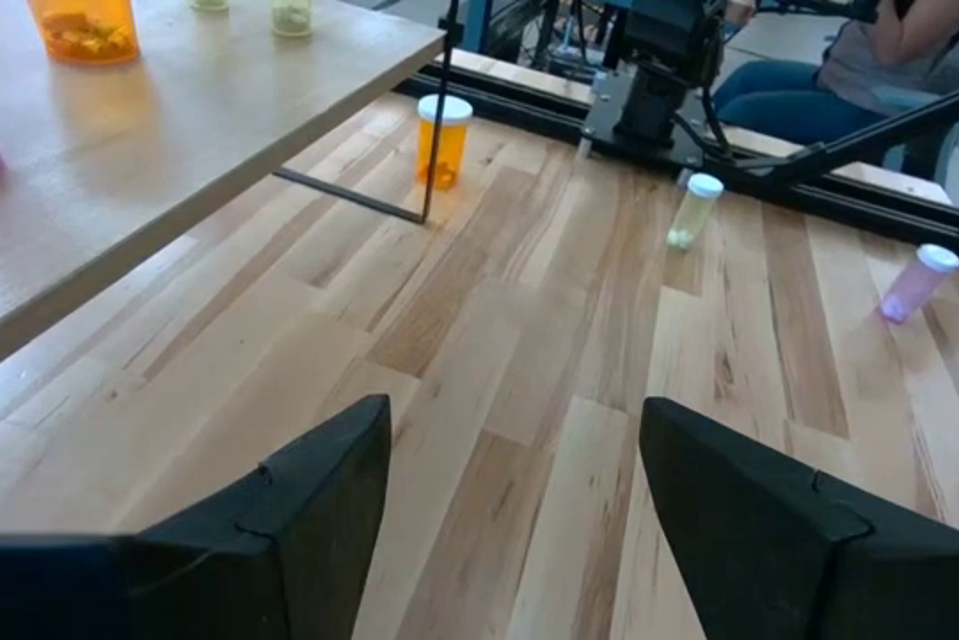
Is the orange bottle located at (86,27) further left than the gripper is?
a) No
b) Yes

b)

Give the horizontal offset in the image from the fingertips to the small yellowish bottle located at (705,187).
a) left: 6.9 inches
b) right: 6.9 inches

b)

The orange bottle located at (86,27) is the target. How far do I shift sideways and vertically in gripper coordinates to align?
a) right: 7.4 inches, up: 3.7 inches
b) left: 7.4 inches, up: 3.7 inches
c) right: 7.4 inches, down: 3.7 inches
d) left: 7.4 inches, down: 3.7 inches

b)

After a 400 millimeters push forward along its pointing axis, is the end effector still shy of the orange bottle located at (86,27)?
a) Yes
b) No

b)

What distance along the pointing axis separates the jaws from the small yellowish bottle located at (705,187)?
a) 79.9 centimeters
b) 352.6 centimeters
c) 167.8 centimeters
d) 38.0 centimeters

d)

